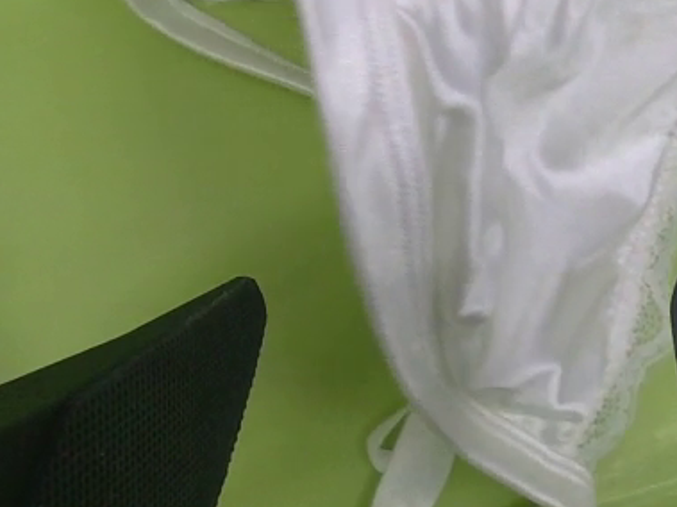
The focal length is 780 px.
[INFO] nearer item, point 349,322 vs the white bra at 508,116: The white bra at 508,116.
[INFO] the green tray at 8,116 distance to camera: 23 cm.
[INFO] the white bra at 508,116 ↔ point 531,0 distance: 3 cm.
[INFO] point 197,402 or point 404,491 in front: Point 197,402.
